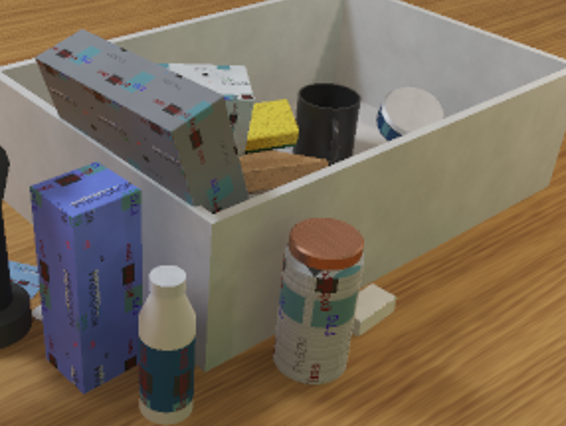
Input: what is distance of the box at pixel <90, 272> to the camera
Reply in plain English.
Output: Along the camera's viewing axis, the box at pixel <90, 272> is 27.8 inches out.
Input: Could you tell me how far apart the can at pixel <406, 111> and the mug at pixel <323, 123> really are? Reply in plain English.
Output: The distance separating the can at pixel <406, 111> and the mug at pixel <323, 123> is roughly 4.3 inches.
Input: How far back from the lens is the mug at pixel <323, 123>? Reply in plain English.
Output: The distance from the camera to the mug at pixel <323, 123> is 44.7 inches.
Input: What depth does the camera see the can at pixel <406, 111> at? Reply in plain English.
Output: The camera sees the can at pixel <406, 111> at a depth of 44.9 inches.
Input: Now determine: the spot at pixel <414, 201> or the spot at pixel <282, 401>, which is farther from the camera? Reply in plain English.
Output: Seen from the camera, of the spot at pixel <414, 201> and the spot at pixel <282, 401> the further one is the spot at pixel <414, 201>.
